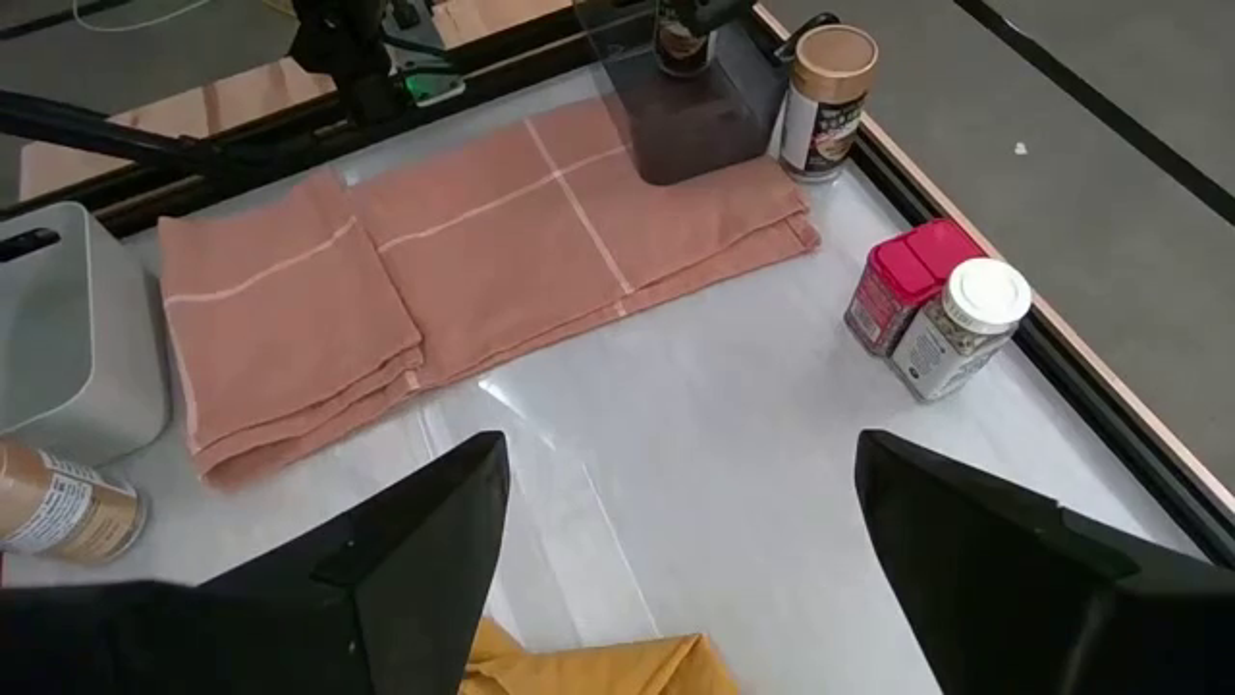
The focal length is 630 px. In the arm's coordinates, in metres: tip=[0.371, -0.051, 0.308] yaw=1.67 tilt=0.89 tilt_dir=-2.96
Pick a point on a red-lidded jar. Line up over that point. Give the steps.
Red-lidded jar: at (911, 261)
Where the gripper would land: (696, 639)
Offset right in the image ≈ 0.149 m
Offset up in the image ≈ 0.213 m
Image right, in the arm's axes = (cos(yaw), sin(yaw)) = (cos(1.67), sin(1.67)) = (-0.099, 0.995)
Image up, in the arm's axes = (-sin(yaw), cos(yaw)) = (-0.995, -0.099)
Move = offset right · image right + offset up · image up = 0.149 · (-0.099, 0.995) + 0.213 · (-0.995, -0.099) = (-0.227, 0.127) m
Target = tip + move = (0.371, -0.051) + (-0.227, 0.127) = (0.144, 0.076) m
Distance to move = √((-0.227)² + 0.127²) = 0.260 m
Lined up already (within 0.02 m)? 0.260 ≥ 0.02, so no
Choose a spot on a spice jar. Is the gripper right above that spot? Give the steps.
Spice jar: at (961, 327)
Where the gripper would land: (696, 639)
Offset right in the image ≈ 0.162 m
Offset up in the image ≈ 0.157 m
Image right, in the arm's axes = (cos(yaw), sin(yaw)) = (cos(1.67), sin(1.67)) = (-0.099, 0.995)
Image up, in the arm's axes = (-sin(yaw), cos(yaw)) = (-0.995, -0.099)
Move = offset right · image right + offset up · image up = 0.162 · (-0.099, 0.995) + 0.157 · (-0.995, -0.099) = (-0.172, 0.146) m
Target = tip + move = (0.371, -0.051) + (-0.172, 0.146) = (0.199, 0.095) m
Distance to move = √((-0.172)² + 0.146²) = 0.226 m
Lined up (within 0.02 m)? 0.226 ≥ 0.02, so no
